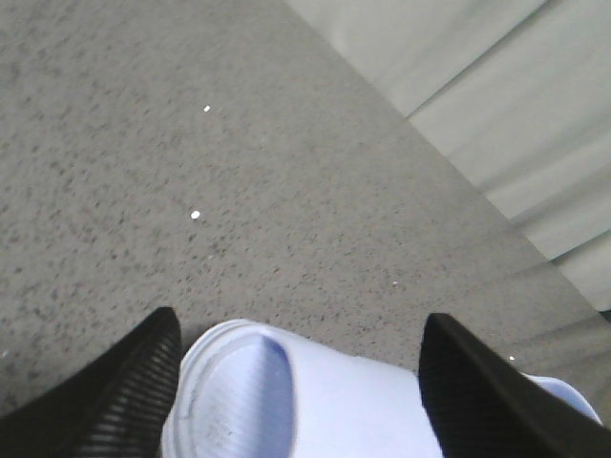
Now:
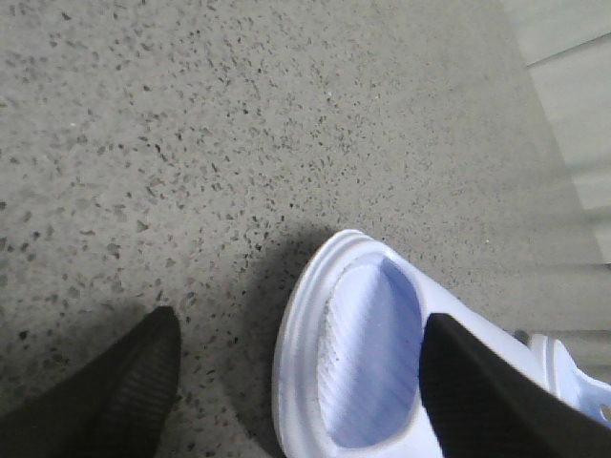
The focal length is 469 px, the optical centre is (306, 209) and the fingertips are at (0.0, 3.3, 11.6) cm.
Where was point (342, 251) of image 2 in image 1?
[208, 345]
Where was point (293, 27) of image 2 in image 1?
[148, 175]
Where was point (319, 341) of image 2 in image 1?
[194, 424]
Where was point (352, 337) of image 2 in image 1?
[247, 409]
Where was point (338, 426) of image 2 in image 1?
out of view
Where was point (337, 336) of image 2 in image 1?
[227, 413]
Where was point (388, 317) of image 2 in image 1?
[286, 383]
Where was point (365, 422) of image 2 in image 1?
out of view
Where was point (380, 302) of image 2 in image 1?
[274, 373]
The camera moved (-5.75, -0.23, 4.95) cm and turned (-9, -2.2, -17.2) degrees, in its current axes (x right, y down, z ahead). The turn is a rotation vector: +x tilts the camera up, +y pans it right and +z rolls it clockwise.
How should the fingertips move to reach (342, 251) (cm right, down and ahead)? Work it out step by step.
Same point in image 1: (208, 345)
Lens distortion: small
With the camera's turn undone = (208, 345) rotated by (9, 2.2, 17.2) degrees = (205, 238)
Disparity in x = 205 − 342 = -137 px
Pixels from centre = 205 − 306 = -101 px
Depth = (focal length × move right − pixels from centre × move ahead) ÷ disparity = (469 × (-5.75) − (-101) × 4.95) ÷ (-137) = (-2696.75 − (-499.95)) ÷ (-137) = -2196.8 ÷ (-137) = 16.0 cm
Right of the camera = (x − centre x) × depth ÷ focal length = (342 − 306) × 16.0 ÷ 469 = 1.2 cm
Down from the camera = (y − centre y) × depth ÷ focal length = (251 − 209) × 16.0 ÷ 469 = 1.4 cm
Offset = (right, down, depth) − fingertips = (1.2, 1.4, 16.0) − (0.0, 3.3, 11.6) = (1.2, -1.9, 4.4) cm
Between the fingers? no
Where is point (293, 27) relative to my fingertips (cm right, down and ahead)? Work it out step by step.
Same point in image 1: (148, 175)
Lens distortion: small
With the camera's turn undone = (148, 175) rotated by (9, 2.2, 17.2) degrees = (191, 57)
Disparity in x = 191 − 293 = -102 px
Pixels from centre = 191 − 306 = -115 px
Depth = (focal length × move right − pixels from centre × move ahead) ÷ disparity = (469 × (-5.75) − (-115) × 4.95) ÷ (-102) = (-2696.75 − (-569.25)) ÷ (-102) = -2127.5 ÷ (-102) = 20.9 cm
Right of the camera = (x − centre x) × depth ÷ focal length = (293 − 306) × 20.9 ÷ 469 = -0.6 cm
Down from the camera = (y − centre y) × depth ÷ focal length = (27 − 209) × 20.9 ÷ 469 = -8.1 cm
Offset = (right, down, depth) − fingertips = (-0.6, -8.1, 20.9) − (0.0, 3.3, 11.6) = (-0.6, -11.4, 9.3) cm
Between the fingers? no
